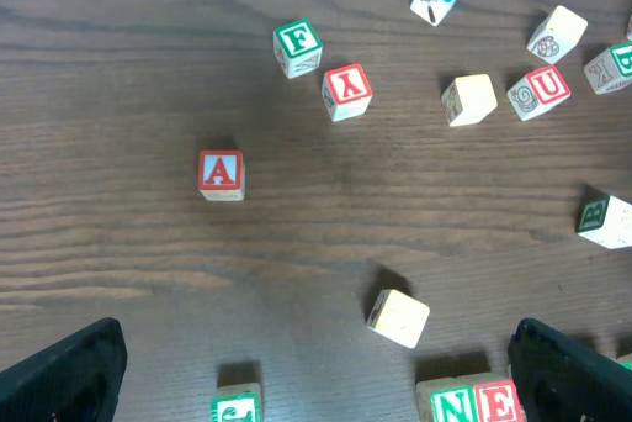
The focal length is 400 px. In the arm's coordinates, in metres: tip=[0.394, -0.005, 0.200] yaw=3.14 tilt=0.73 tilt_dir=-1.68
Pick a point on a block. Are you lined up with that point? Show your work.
Block: at (401, 312)
Going straight down, the gripper lands at: (284, 321)
Offset right in the image ≈ 0.078 m
Offset up in the image ≈ 0.007 m
Image right, in the arm's axes = (cos(yaw), sin(yaw)) = (cos(3.14), sin(3.14)) = (-1.000, 0.002)
Image up, in the arm's axes = (-sin(yaw), cos(yaw)) = (-0.002, -1.000)
Move = offset right * image right + offset up * image up = 0.078 * (-1.000, 0.002) + 0.007 * (-0.002, -1.000) = (-0.078, -0.007) m
Goal = tip + move = (0.394, -0.005) + (-0.078, -0.007) = (0.316, -0.012) m
Length of the move = sqrt((-0.078)^2 + (-0.007)^2) = 0.078 m
Lined up (within 0.02 m)? 0.078 >= 0.02, so no
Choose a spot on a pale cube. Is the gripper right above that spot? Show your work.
Pale cube: at (468, 99)
Going straight down, the gripper lands at: (284, 321)
Offset right in the image ≈ 0.140 m
Offset up in the image ≈ 0.170 m
Image right, in the arm's axes = (cos(yaw), sin(yaw)) = (cos(3.14), sin(3.14)) = (-1.000, 0.002)
Image up, in the arm's axes = (-sin(yaw), cos(yaw)) = (-0.002, -1.000)
Move = offset right * image right + offset up * image up = 0.140 * (-1.000, 0.002) + 0.170 * (-0.002, -1.000) = (-0.140, -0.170) m
Goal = tip + move = (0.394, -0.005) + (-0.140, -0.170) = (0.254, -0.175) m
Length of the move = sqrt((-0.140)^2 + (-0.170)^2) = 0.220 m
Lined up (within 0.02 m)? 0.220 >= 0.02, so no
